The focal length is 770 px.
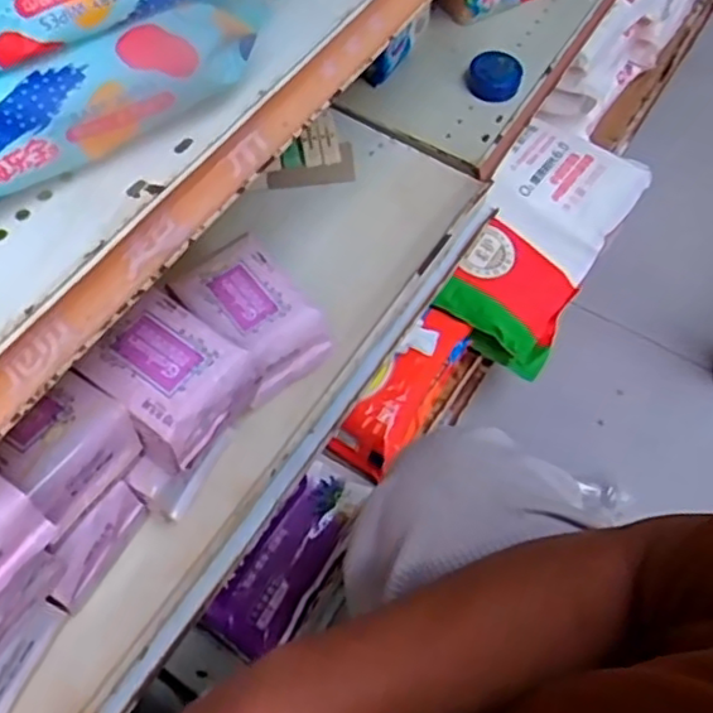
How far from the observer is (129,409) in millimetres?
463

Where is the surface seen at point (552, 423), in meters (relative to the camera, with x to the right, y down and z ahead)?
(0.269, 0.089, 1.075)

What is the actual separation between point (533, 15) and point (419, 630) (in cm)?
69.0

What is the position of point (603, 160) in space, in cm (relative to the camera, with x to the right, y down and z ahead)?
(35.0, -27.7, 106.2)

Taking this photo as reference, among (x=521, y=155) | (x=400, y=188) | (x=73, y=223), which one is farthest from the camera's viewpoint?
(x=521, y=155)

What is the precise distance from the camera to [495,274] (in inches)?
37.35

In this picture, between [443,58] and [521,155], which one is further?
[521,155]

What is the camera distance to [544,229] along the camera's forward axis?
1.014 metres

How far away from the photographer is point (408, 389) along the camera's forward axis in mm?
887

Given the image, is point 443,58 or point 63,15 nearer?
point 63,15

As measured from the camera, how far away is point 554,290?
973 millimetres

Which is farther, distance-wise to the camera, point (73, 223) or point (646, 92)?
point (646, 92)

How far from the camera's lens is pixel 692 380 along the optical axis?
3.574ft

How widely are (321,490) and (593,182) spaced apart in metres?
0.571

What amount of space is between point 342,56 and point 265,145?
0.230 ft

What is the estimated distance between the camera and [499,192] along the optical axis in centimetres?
100.9

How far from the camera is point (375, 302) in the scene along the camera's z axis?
683mm

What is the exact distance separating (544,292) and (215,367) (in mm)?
594

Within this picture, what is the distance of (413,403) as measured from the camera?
0.894 metres

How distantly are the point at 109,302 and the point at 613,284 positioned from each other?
1313 millimetres

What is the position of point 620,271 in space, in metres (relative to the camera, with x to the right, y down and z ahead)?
(0.506, -0.164, 1.468)

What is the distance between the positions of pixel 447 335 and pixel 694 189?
2.303 ft

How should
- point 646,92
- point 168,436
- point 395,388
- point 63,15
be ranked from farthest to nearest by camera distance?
point 646,92 > point 395,388 > point 168,436 > point 63,15
